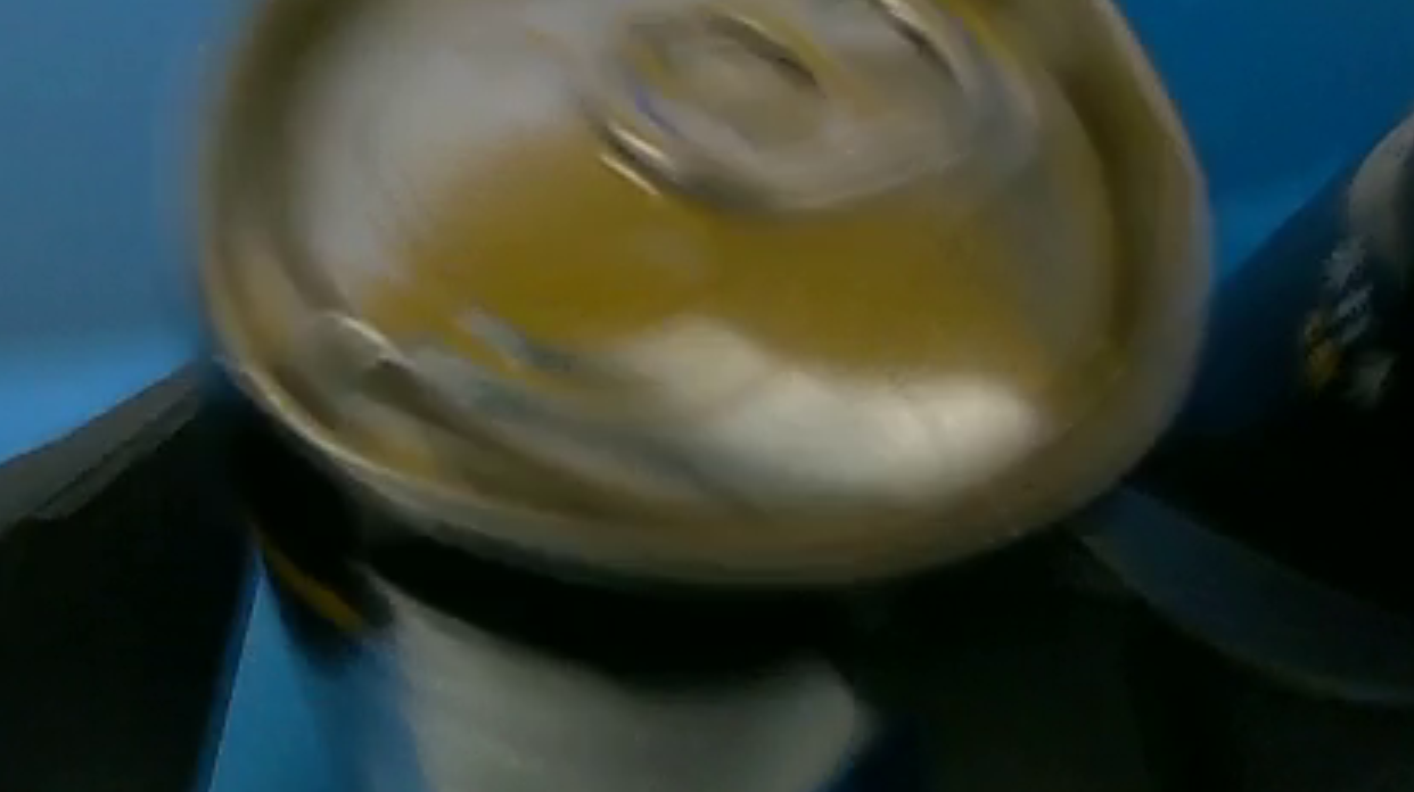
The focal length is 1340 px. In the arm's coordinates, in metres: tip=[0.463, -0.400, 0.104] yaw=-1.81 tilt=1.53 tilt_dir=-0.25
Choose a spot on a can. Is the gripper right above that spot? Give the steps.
Can: pixel (708, 257)
Where the gripper would land: (577, 375)
Error right in the image ~ 0.002 m
Error up in the image ~ -0.014 m, after correcting for the viewing angle (in raw pixels, the point is above the landing spot)
Image right, in the arm's axes = (cos(yaw), sin(yaw)) = (cos(-1.81), sin(-1.81)) = (-0.237, -0.972)
Image up, in the arm's axes = (-sin(yaw), cos(yaw)) = (0.972, -0.237)
Move = error right * image right + error up * image up = 0.002 * (-0.237, -0.972) + (-0.014) * (0.972, -0.237) = (-0.014, 0.001) m
Target = tip + move = (0.463, -0.400) + (-0.014, 0.001) = (0.449, -0.399) m
Distance to move = sqrt((-0.014)**2 + 0.001**2) = 0.014 m
Lined up (within 0.02 m)? 0.014 < 0.02, so yes
